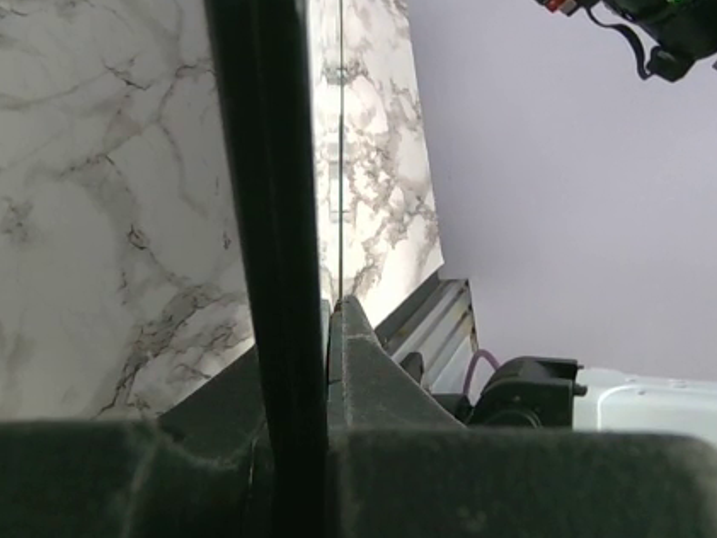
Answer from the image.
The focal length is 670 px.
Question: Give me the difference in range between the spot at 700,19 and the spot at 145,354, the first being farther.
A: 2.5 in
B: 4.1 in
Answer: B: 4.1 in

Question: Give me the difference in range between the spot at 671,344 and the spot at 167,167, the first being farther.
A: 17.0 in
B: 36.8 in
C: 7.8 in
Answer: A: 17.0 in

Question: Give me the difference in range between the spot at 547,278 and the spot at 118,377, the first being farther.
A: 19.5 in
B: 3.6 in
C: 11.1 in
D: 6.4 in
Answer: A: 19.5 in

